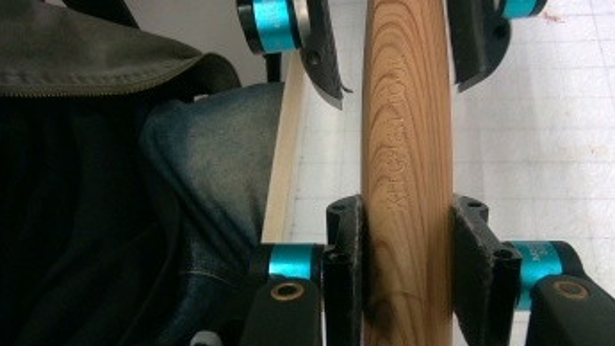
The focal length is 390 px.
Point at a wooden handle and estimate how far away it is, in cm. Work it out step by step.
Position in the image: (407, 159)
Opposite edges: (362, 188), (451, 188)
Span in pixels = 451 - 362 = 89 px
True span ≈ 2.0 cm
Distance = focal length × true span / span in pixels = 390 × 2.0 / 89 = 8.8 cm
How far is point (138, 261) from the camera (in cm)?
25.2
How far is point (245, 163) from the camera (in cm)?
30.1
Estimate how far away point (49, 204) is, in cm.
23.3
